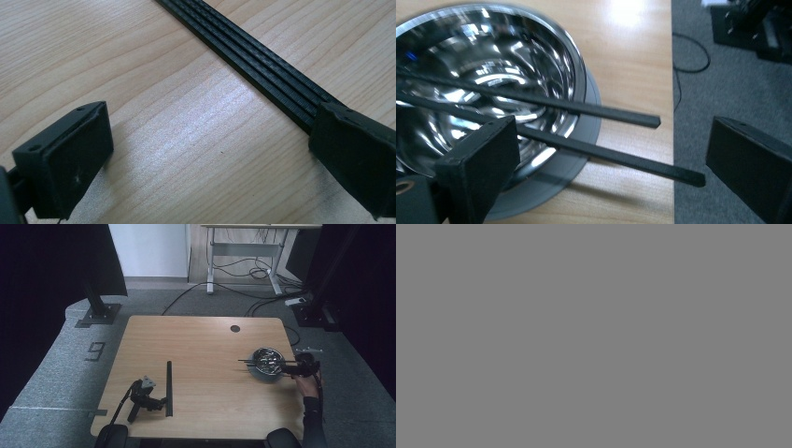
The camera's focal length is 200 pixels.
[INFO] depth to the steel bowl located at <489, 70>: 165 millimeters.
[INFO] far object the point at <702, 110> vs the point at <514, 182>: The point at <702, 110>.
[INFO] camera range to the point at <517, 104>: 149 millimeters.
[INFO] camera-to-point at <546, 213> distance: 135 millimeters.
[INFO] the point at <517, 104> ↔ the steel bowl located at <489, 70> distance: 44 millimeters.
